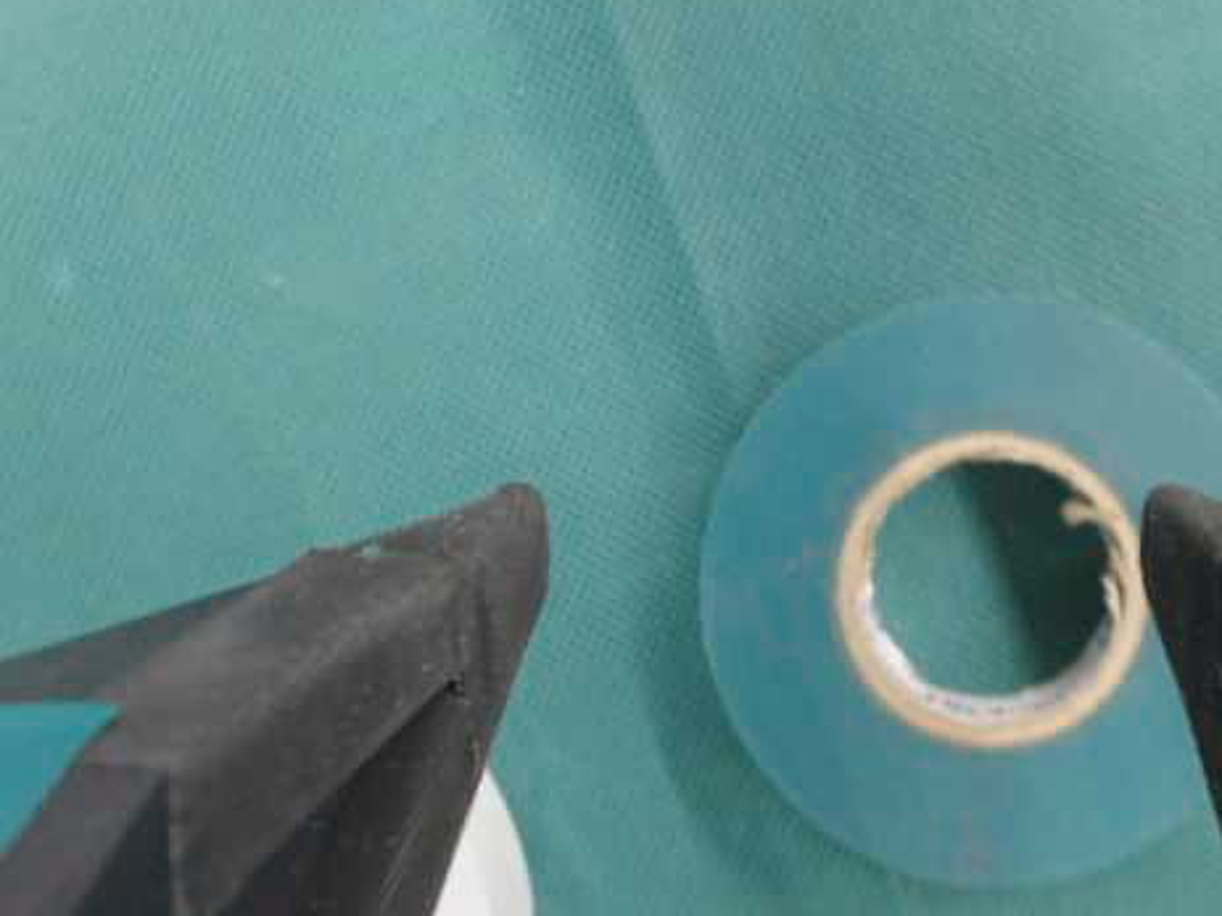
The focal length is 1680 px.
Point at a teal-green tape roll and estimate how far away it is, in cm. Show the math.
Position in the image: (991, 774)
Opposite edges: (910, 874), (1028, 303)
Size in the image = √((1028 - 910)² + (874 - 303)²) = 583 px
Real size ≈ 7.7 cm
Distance = focal length × real size / size in the image = 1680 × 7.7 / 583 = 22.2 cm
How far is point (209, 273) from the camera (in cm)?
23.9
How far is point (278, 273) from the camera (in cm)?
23.8
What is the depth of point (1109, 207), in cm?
22.8
